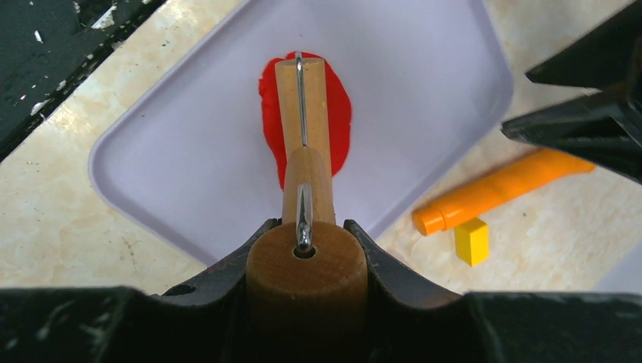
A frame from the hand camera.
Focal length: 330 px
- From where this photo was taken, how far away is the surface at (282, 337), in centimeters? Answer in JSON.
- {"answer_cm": 8}
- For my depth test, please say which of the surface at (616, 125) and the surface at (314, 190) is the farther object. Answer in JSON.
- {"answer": "surface at (616, 125)"}
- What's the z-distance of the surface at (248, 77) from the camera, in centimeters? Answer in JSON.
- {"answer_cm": 23}
